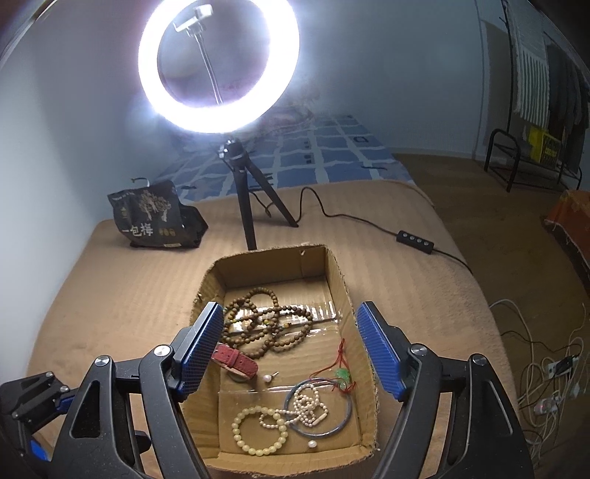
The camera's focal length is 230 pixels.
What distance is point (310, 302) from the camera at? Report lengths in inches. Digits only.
11.7
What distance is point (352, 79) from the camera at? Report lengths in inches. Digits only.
45.5
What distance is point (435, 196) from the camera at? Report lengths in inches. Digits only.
40.9
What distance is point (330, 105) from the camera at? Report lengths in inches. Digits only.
51.1
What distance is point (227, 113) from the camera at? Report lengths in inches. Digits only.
10.7
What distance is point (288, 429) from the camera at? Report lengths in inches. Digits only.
7.0
